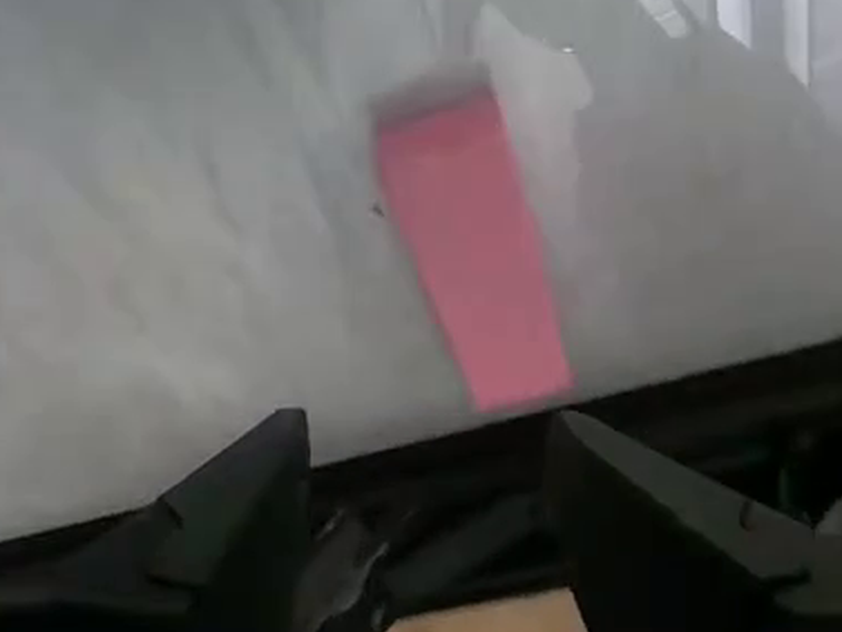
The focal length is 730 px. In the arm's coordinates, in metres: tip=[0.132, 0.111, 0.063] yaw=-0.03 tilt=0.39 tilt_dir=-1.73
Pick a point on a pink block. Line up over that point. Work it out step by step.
Pink block: pixel (450, 182)
Where the gripper would land: (426, 181)
Gap right in the image ≈ 0.005 m
Gap up in the image ≈ 0.000 m
Image right, in the arm's axes = (cos(yaw), sin(yaw)) = (cos(-0.03), sin(-0.03)) = (1.000, -0.030)
Image up, in the arm's axes = (-sin(yaw), cos(yaw)) = (0.030, 1.000)
Move = gap right · image right + gap up · image up = 0.005 · (1.000, -0.030) + 0.000 · (0.030, 1.000) = (0.005, 0.000) m
New position = tip + move = (0.132, 0.111) + (0.005, 0.000) = (0.137, 0.111) m
Distance to move = √(0.005² + 0.000²) = 0.005 m
Lined up before moving (within 0.02 m)? 0.005 < 0.02, so yes
